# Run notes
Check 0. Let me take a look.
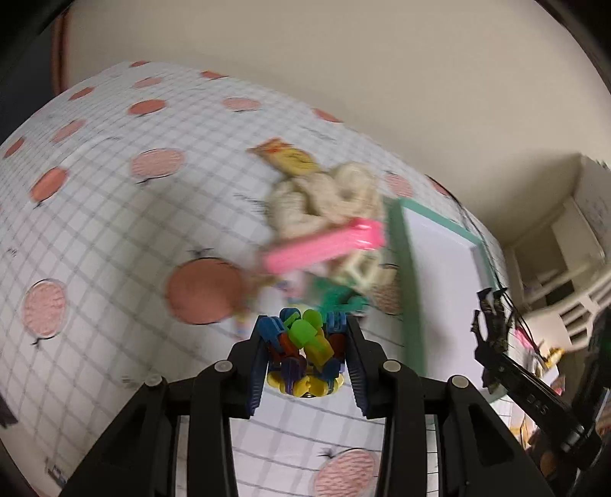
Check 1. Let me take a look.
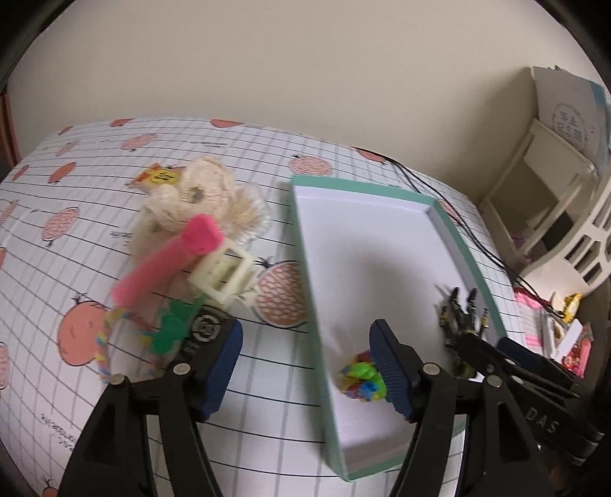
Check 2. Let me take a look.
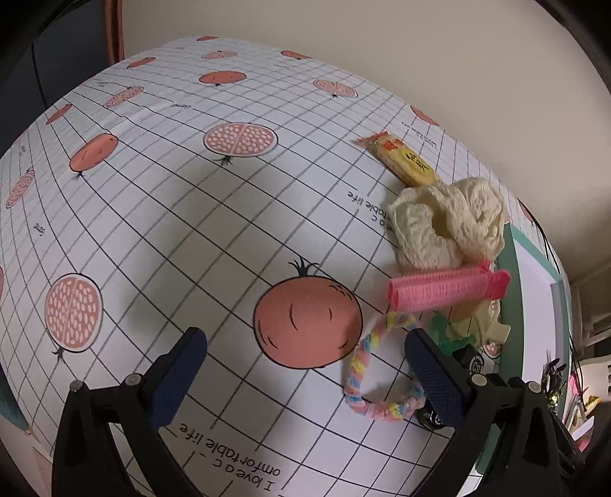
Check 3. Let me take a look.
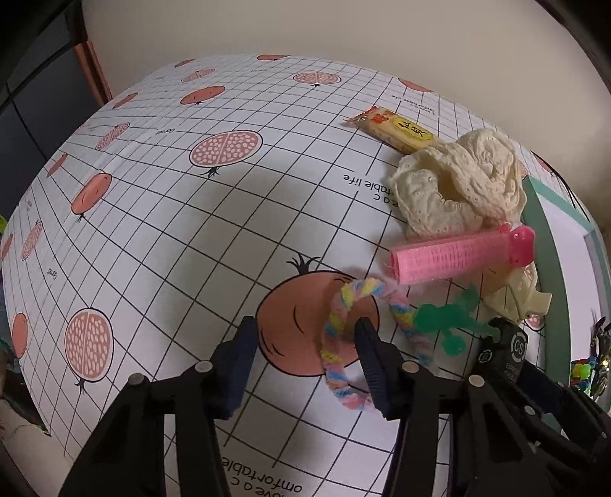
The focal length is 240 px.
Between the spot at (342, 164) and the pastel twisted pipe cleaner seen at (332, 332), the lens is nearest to the pastel twisted pipe cleaner seen at (332, 332).
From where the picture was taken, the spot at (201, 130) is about 21 centimeters away.
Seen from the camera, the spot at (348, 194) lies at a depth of 17 centimeters.
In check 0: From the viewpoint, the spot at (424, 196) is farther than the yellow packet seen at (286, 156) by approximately 13 centimeters.
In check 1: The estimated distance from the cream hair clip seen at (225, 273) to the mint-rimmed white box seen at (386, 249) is 18 centimeters.
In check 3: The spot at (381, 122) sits 18 centimeters from the camera.
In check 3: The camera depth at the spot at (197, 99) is 26 centimeters.
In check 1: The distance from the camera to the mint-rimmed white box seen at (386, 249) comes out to 26 centimeters.
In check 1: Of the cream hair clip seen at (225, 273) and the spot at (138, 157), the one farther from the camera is the spot at (138, 157).
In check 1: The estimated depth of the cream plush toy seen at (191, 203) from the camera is 18 centimeters.
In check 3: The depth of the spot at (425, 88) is 29 centimeters.
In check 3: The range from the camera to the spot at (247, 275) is 14 centimeters.
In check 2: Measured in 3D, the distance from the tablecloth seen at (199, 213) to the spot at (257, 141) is 10 centimeters.
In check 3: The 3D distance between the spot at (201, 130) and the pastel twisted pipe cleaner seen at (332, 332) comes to 24 centimeters.
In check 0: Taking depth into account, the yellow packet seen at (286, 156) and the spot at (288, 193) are 7 centimeters apart.
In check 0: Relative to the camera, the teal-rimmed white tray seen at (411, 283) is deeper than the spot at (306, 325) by 14 centimeters.
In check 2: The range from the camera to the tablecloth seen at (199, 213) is 16 centimeters.
